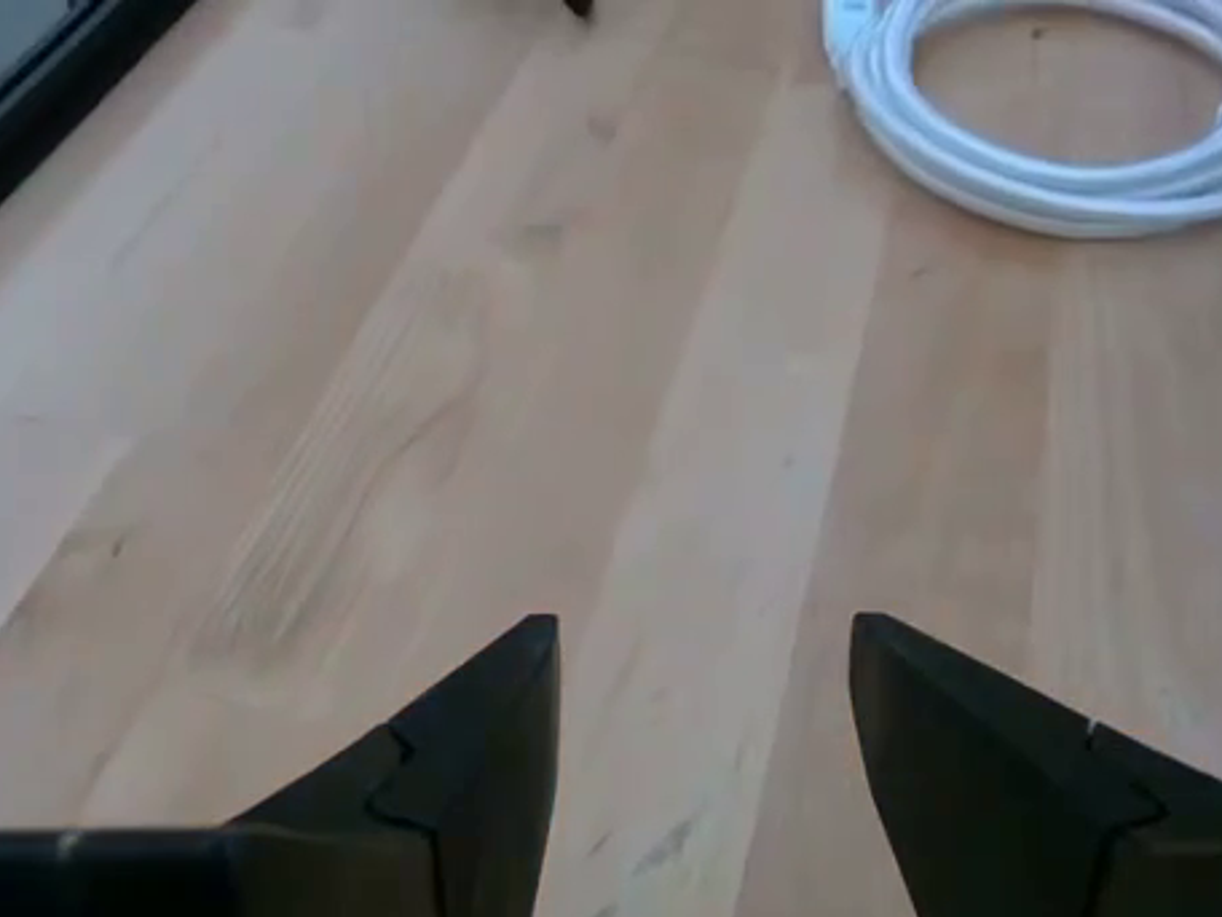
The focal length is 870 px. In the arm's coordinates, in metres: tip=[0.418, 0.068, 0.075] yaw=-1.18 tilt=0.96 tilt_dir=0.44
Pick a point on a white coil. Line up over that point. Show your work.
White coil: at (1086, 108)
Where the gripper would land: (705, 810)
Gap right in the image ≈ 0.134 m
Gap up in the image ≈ 0.210 m
Image right, in the arm's axes = (cos(yaw), sin(yaw)) = (cos(-1.18), sin(-1.18)) = (0.381, -0.925)
Image up, in the arm's axes = (-sin(yaw), cos(yaw)) = (0.925, 0.381)
Move = gap right × image right + gap up × image up = 0.134 × (0.381, -0.925) + 0.210 × (0.925, 0.381) = (0.245, -0.044) m
Goal = tip + move = (0.418, 0.068) + (0.245, -0.044) = (0.663, 0.024) m
Length of the move = √(0.245² + (-0.044)²) = 0.249 m
Lined up already (within 0.02 m)? 0.249 ≥ 0.02, so no
